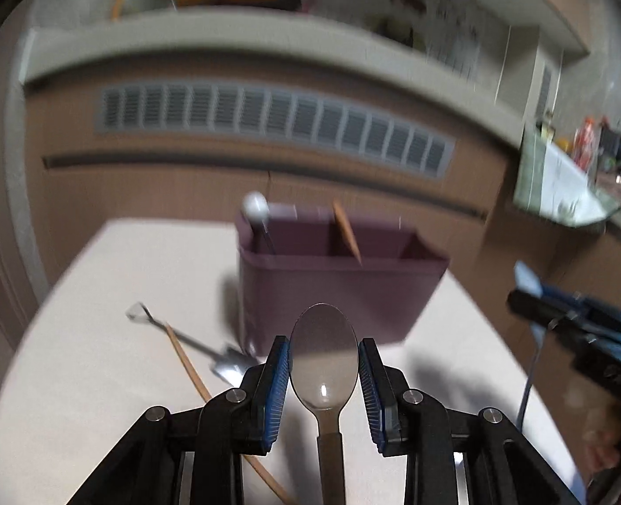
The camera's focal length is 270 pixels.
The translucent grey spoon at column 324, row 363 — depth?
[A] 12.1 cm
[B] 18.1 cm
A
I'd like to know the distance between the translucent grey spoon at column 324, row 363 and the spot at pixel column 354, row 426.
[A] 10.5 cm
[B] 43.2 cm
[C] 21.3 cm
A
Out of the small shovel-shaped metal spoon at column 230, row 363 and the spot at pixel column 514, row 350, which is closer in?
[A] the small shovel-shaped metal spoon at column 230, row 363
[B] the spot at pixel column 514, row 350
A
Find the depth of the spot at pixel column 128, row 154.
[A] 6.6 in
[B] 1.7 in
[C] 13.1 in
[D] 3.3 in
C
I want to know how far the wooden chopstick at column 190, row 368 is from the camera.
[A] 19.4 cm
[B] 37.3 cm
A
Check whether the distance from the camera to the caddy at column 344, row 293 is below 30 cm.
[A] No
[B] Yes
B
